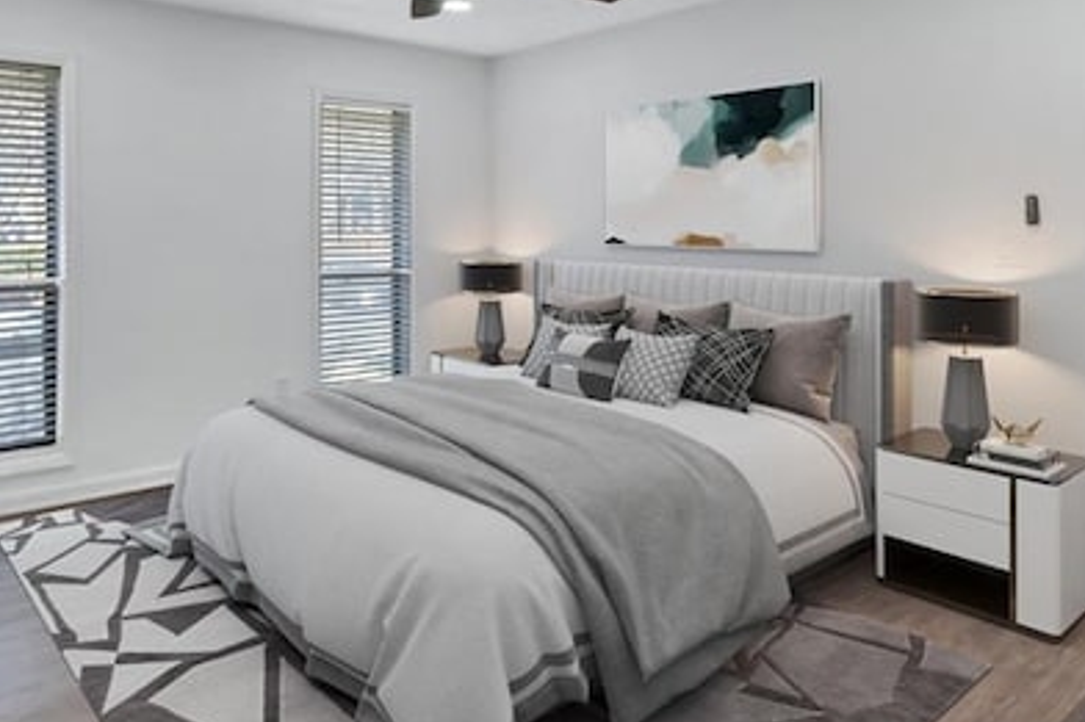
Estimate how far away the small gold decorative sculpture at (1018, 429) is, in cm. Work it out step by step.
Endpoints: (992, 421), (1044, 422)
Actual span ≈ 20.1 cm
Span in the image = √((1044 − 992)² + (422 − 421)²) = 52 px
Focal length ≈ 870 px
Depth = focal length × actual span ÷ span in the image = 870 × 20.1 ÷ 52 = 336.3 cm
